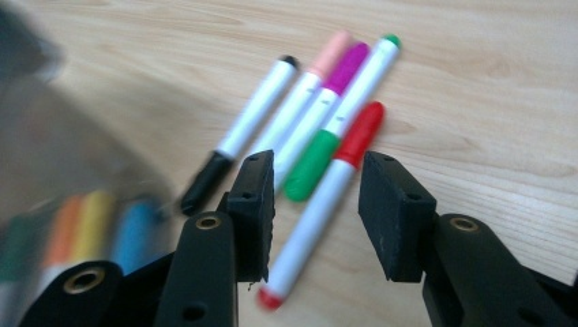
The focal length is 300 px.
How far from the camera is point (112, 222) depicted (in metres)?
0.197

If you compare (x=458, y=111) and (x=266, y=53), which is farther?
(x=266, y=53)

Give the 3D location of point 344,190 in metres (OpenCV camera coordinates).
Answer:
(0.032, 0.015, 0.170)

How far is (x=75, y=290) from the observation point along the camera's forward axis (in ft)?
0.185

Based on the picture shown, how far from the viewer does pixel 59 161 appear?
24.5cm

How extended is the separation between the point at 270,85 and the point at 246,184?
13.9cm

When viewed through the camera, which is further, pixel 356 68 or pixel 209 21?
pixel 209 21

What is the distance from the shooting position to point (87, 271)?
6.1cm

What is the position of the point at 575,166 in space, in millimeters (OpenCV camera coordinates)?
(153, 2, 157)

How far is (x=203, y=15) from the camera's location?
0.916ft

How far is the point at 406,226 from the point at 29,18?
474mm

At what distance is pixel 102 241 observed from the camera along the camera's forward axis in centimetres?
18.6

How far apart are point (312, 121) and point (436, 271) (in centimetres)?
13.5

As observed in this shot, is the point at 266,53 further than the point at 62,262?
Yes

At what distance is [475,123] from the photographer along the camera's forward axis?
0.179 meters

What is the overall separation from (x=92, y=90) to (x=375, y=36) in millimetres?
253

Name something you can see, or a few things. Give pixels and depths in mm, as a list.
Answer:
- red-capped marker (321, 198): 167 mm
- blurred bin (75, 198): 200 mm

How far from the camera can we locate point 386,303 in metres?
0.152
